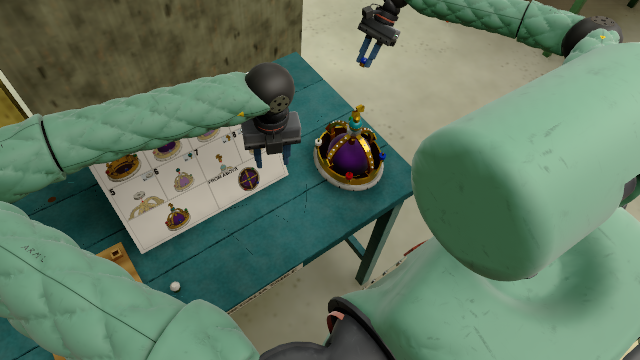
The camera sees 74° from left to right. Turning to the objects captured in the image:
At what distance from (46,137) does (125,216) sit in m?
0.41

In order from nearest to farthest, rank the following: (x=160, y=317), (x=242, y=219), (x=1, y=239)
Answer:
(x=160, y=317) < (x=1, y=239) < (x=242, y=219)

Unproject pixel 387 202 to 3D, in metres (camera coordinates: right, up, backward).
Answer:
(0.183, -0.061, -1.141)

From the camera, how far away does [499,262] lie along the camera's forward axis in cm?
27.8

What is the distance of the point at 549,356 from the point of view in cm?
33.3

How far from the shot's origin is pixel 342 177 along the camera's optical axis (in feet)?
3.69

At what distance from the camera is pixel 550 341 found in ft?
1.11

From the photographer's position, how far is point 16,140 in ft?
1.83

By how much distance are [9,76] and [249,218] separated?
1025 mm

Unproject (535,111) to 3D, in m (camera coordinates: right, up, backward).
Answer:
(0.137, 0.044, -0.269)

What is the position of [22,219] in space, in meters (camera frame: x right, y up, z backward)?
(-0.349, -0.046, -0.495)

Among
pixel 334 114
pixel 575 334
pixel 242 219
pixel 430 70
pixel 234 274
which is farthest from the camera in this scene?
pixel 430 70

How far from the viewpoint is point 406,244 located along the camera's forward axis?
198.6 centimetres

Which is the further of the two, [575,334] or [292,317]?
[292,317]

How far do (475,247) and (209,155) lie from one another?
825 millimetres

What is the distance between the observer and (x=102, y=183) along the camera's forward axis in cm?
90.8

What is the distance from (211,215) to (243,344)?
693 millimetres

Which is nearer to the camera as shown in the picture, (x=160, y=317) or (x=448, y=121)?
(x=160, y=317)

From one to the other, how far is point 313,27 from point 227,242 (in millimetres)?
2158

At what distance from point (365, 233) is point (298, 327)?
1.759 ft

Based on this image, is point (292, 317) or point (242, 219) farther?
point (292, 317)

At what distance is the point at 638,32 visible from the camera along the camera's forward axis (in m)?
3.06

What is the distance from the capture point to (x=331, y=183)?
1.16 metres
